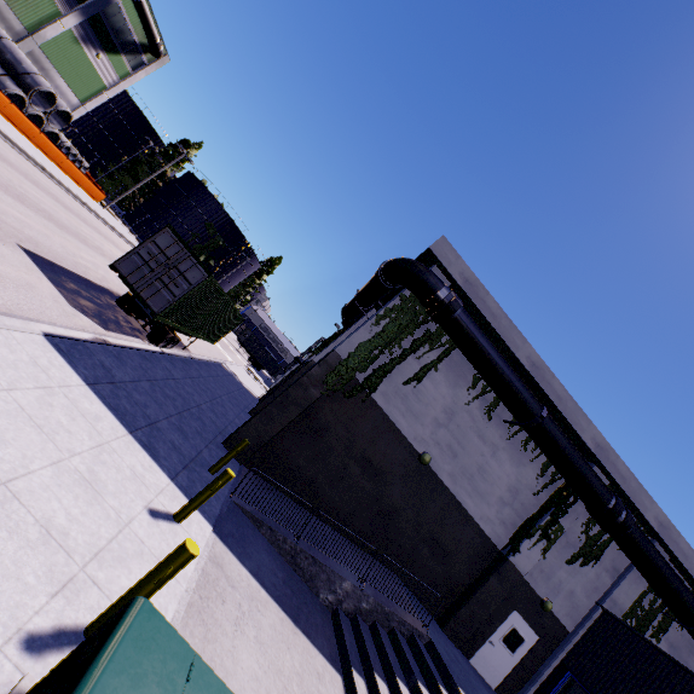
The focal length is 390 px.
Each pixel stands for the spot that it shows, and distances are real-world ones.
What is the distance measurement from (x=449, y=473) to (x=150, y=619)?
13.1 meters

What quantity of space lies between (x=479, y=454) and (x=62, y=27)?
144 feet

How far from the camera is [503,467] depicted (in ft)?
49.1

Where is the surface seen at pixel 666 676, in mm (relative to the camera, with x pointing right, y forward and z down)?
(9867, 11880, 10153)

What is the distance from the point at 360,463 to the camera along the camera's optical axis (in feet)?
46.2

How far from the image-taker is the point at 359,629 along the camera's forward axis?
9.68 metres

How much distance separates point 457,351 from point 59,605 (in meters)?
13.5

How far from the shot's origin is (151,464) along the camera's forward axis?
7.48m

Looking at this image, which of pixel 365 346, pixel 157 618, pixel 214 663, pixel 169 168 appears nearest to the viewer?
pixel 157 618

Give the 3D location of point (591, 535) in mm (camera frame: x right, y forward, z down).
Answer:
(9578, 15062, 7343)

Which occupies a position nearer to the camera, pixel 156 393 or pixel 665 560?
pixel 156 393

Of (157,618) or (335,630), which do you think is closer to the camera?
(157,618)

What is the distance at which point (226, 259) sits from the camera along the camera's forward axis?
6088cm

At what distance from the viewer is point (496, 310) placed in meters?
14.3

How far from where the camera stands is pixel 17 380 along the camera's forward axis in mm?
5768

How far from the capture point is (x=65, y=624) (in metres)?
3.65

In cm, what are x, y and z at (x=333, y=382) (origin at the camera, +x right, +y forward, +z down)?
(-47, 1361, 125)

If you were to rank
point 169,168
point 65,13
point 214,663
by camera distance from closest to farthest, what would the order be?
1. point 214,663
2. point 65,13
3. point 169,168

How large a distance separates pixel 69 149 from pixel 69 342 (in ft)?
118

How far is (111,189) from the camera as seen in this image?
5527 cm

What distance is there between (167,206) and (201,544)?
6095 centimetres

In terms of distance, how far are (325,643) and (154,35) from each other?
155ft

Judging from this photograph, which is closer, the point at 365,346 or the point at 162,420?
the point at 162,420
